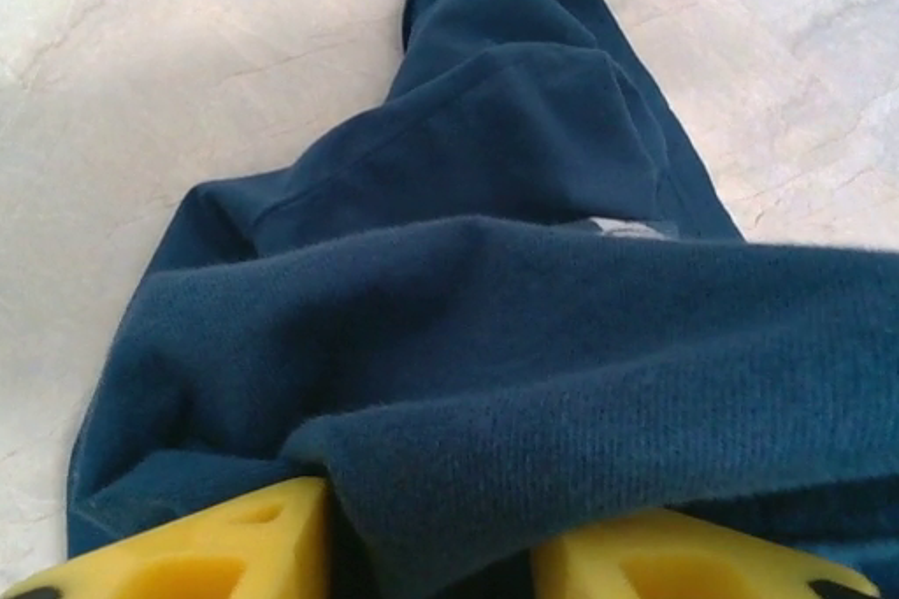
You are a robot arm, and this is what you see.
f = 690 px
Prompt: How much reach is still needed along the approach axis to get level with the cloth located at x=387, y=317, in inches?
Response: 0.8 inches.

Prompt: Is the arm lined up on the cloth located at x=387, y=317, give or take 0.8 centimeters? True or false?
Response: False.

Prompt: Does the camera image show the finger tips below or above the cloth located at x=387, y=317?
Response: Below.

